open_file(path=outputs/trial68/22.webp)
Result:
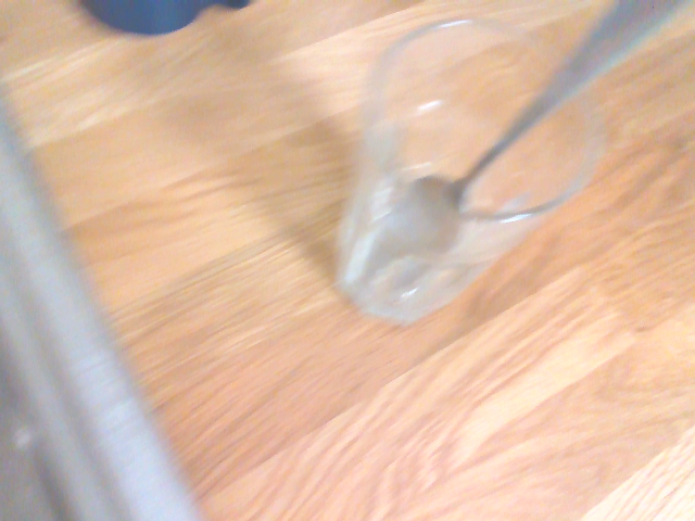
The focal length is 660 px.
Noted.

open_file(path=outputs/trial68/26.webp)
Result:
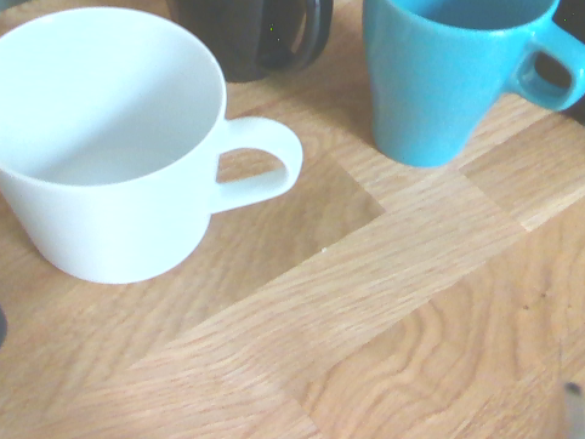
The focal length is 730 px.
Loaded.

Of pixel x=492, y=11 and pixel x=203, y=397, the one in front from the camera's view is pixel x=203, y=397.
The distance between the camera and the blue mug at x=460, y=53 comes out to 30.9 centimeters.
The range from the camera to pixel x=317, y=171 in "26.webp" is 38.0 centimeters.
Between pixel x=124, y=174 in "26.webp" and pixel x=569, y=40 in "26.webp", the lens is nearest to pixel x=569, y=40 in "26.webp".
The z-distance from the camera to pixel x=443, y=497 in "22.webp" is 30.9 centimeters.
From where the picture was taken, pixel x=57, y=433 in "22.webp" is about 29.2 centimeters away.
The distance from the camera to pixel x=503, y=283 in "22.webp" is 36.1 centimeters.
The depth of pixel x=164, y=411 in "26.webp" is 29.6 centimeters.
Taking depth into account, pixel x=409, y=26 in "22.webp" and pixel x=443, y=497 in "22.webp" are 28.3 centimeters apart.
